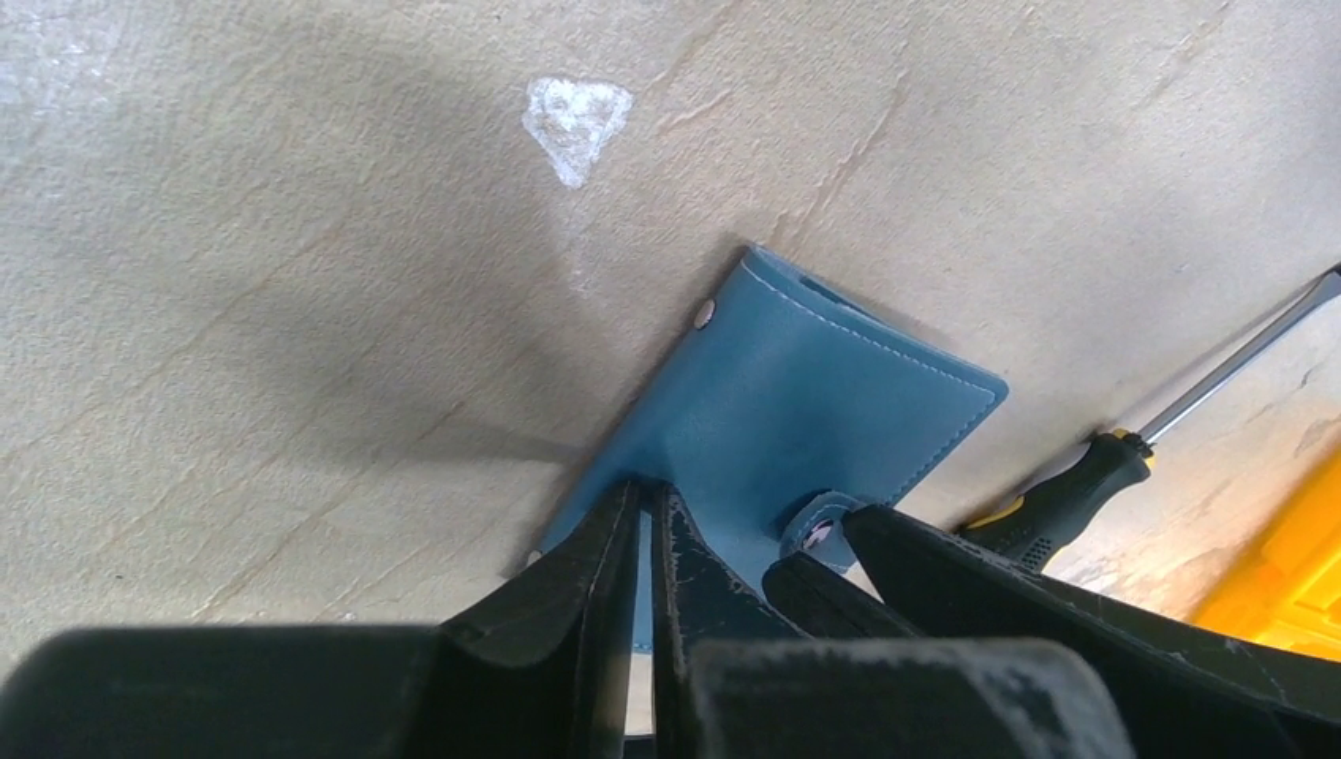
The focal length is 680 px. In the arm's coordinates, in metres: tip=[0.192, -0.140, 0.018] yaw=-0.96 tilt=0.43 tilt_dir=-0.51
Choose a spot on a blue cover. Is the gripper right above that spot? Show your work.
Blue cover: pixel (791, 396)
Where the gripper would land: (624, 457)
Error right in the image ≈ 0.033 m
Error up in the image ≈ 0.019 m
Image right, in the arm's axes = (cos(yaw), sin(yaw)) = (cos(-0.96), sin(-0.96)) = (0.574, -0.819)
Image up, in the arm's axes = (-sin(yaw), cos(yaw)) = (0.819, 0.574)
Move = error right × image right + error up × image up = 0.033 × (0.574, -0.819) + 0.019 × (0.819, 0.574) = (0.035, -0.016) m
New position = tip + move = (0.192, -0.140) + (0.035, -0.016) = (0.227, -0.156) m
Distance to move = √(0.035² + (-0.016)²) = 0.038 m
Lined up (within 0.02 m)? 0.038 ≥ 0.02, so no
